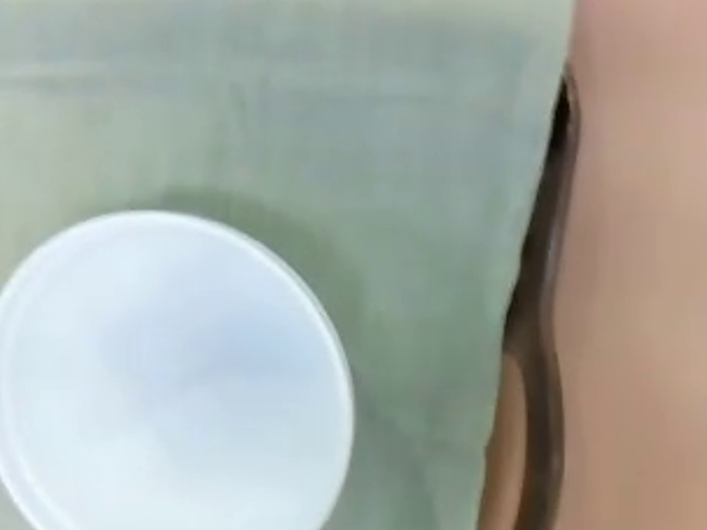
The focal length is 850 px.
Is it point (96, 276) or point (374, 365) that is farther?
point (374, 365)

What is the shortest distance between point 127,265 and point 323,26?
9.3cm

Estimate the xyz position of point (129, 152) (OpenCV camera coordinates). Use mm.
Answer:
(-76, -39, 280)

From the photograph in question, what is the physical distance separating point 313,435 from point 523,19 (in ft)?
0.436

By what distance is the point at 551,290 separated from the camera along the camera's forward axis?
0.805 feet

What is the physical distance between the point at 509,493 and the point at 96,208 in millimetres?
173

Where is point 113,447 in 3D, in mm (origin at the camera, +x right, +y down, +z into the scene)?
(-71, 52, 237)

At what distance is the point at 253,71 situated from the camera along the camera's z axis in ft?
0.865

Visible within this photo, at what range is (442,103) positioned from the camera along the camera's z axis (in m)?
0.249

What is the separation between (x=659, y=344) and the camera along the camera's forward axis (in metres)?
0.266

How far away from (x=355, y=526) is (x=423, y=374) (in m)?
0.060

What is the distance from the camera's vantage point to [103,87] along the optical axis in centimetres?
27.5

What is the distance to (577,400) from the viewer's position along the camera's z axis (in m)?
0.272

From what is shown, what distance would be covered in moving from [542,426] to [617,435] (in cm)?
4.5

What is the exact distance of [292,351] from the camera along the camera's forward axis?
0.226m

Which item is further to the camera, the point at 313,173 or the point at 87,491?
the point at 313,173

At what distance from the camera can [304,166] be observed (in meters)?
0.270

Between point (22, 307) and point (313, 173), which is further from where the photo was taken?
point (313, 173)

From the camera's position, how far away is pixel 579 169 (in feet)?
0.866

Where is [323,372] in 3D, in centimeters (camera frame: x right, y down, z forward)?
(-0.8, 2.8, 22.4)

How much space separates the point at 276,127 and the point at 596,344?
12.5cm
